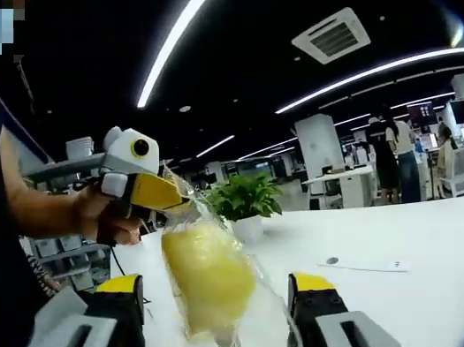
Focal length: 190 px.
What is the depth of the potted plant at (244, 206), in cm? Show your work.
Actual size ≈ 25.9 cm
Edge pixels: (228, 220), (271, 184)
Size in pixels = √((271 − 228)² + (220 − 184)²) = 56 px
Depth = focal length × actual size ÷ size in pixels = 190 × 25.9 ÷ 56 = 87.9 cm
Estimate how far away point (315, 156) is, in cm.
458.2
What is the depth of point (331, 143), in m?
4.211
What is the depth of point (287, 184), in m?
5.167
